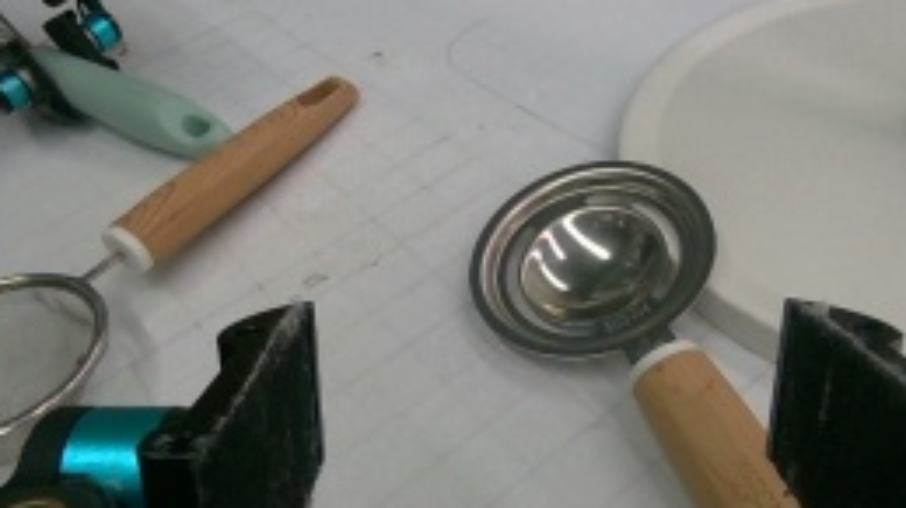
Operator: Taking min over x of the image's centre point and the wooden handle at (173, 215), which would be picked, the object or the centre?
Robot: the object
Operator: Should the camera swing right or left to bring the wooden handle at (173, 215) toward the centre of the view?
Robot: left
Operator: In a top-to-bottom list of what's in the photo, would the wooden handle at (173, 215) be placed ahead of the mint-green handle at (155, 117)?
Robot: no
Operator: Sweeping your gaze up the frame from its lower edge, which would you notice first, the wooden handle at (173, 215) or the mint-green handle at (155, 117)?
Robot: the wooden handle
